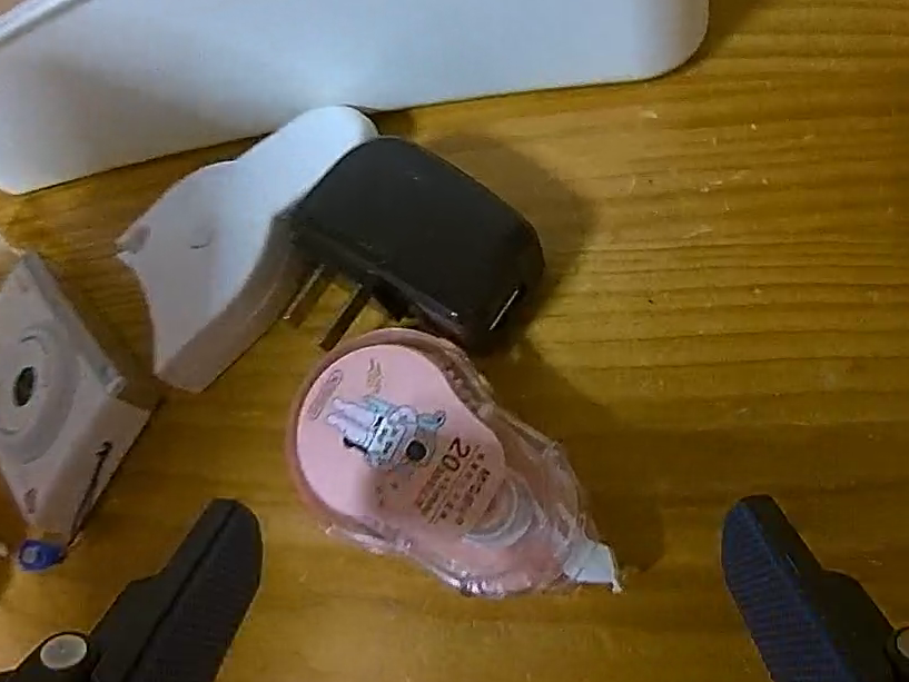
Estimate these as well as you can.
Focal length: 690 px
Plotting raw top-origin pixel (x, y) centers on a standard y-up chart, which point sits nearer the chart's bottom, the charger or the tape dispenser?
the charger

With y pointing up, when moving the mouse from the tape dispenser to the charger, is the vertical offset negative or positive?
positive

